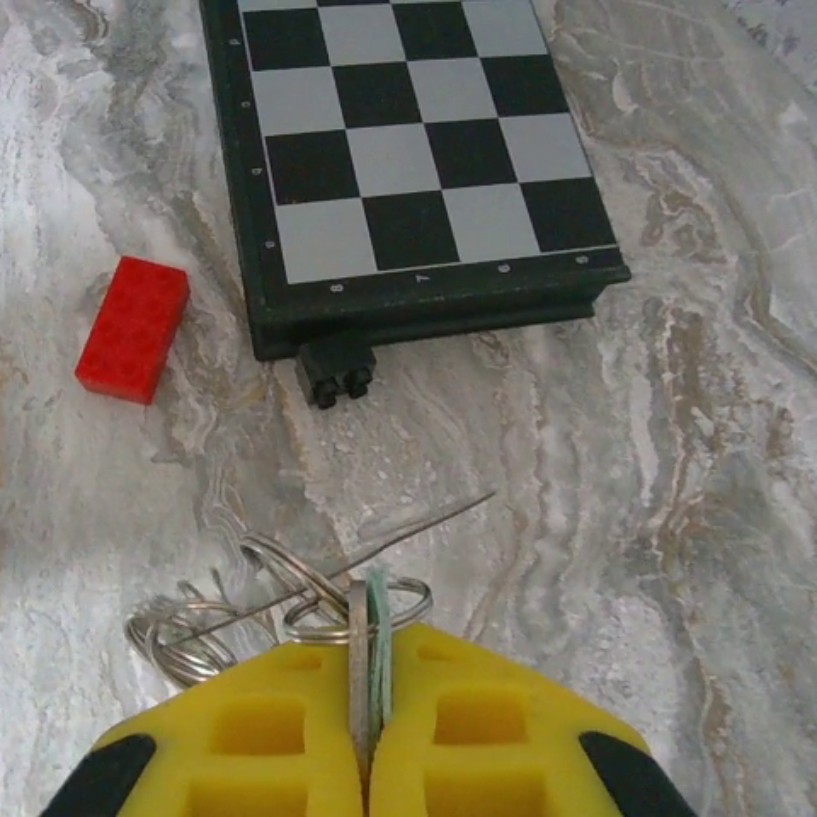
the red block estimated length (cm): 6.5
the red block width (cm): 3.4
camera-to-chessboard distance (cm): 31.6
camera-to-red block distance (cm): 29.6
